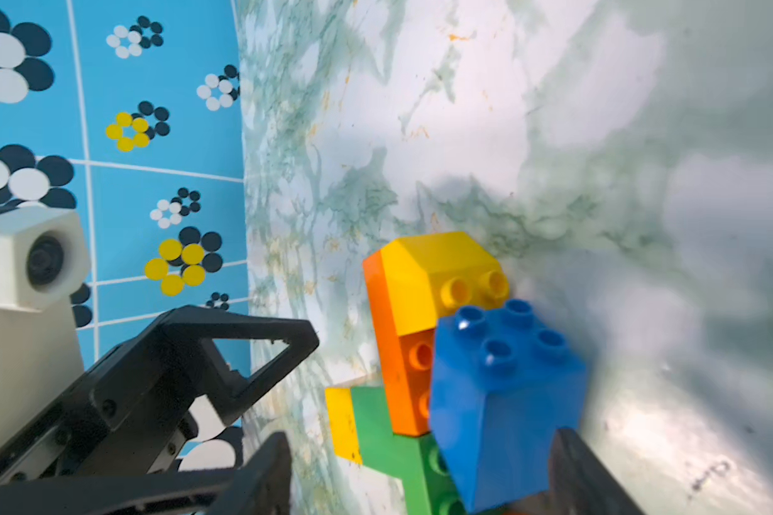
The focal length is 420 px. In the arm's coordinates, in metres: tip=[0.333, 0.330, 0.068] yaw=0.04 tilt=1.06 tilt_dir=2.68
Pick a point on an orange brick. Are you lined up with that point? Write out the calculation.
Orange brick: at (407, 355)
Where the gripper would land if lowered straight down: (471, 432)
Offset right in the picture ≈ -0.043 m
Offset up in the picture ≈ 0.004 m
Picture right, in the arm's axes = (cos(yaw), sin(yaw)) = (cos(0.04), sin(0.04)) = (0.999, 0.040)
Picture up, in the arm's axes = (-sin(yaw), cos(yaw)) = (-0.040, 0.999)
Move = offset right × picture right + offset up × picture up = -0.043 × (0.999, 0.040) + 0.004 × (-0.040, 0.999) = (-0.043, 0.002) m
Target = tip + move = (0.333, 0.330) + (-0.043, 0.002) = (0.290, 0.332) m
Distance to move = √((-0.043)² + 0.002²) = 0.043 m
Lined up (within 0.02 m)? 0.043 ≥ 0.02, so no
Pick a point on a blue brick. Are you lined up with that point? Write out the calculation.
Blue brick: at (508, 375)
Where the gripper would land if lowered straight down: (471, 432)
Offset right in the picture ≈ 0.006 m
Offset up in the picture ≈ 0.014 m
Picture right, in the arm's axes = (cos(yaw), sin(yaw)) = (cos(0.04), sin(0.04)) = (0.999, 0.040)
Picture up, in the arm's axes = (-sin(yaw), cos(yaw)) = (-0.040, 0.999)
Move = offset right × picture right + offset up × picture up = 0.006 × (0.999, 0.040) + 0.014 × (-0.040, 0.999) = (0.005, 0.014) m
Target = tip + move = (0.333, 0.330) + (0.005, 0.014) = (0.338, 0.344) m
Distance to move = √(0.005² + 0.014²) = 0.015 m
Lined up (within 0.02 m)? 0.015 < 0.02, so yes
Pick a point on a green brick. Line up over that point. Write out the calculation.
Green brick: at (403, 456)
Where the gripper would land if lowered straight down: (471, 432)
Offset right in the picture ≈ -0.044 m
Offset up in the picture ≈ -0.030 m
Picture right, in the arm's axes = (cos(yaw), sin(yaw)) = (cos(0.04), sin(0.04)) = (0.999, 0.040)
Picture up, in the arm's axes = (-sin(yaw), cos(yaw)) = (-0.040, 0.999)
Move = offset right × picture right + offset up × picture up = -0.044 × (0.999, 0.040) + (-0.030) × (-0.040, 0.999) = (-0.043, -0.032) m
Target = tip + move = (0.333, 0.330) + (-0.043, -0.032) = (0.290, 0.298) m
Distance to move = √((-0.043)² + (-0.032)²) = 0.054 m
Lined up to begin with (within 0.02 m)? 0.054 ≥ 0.02, so no
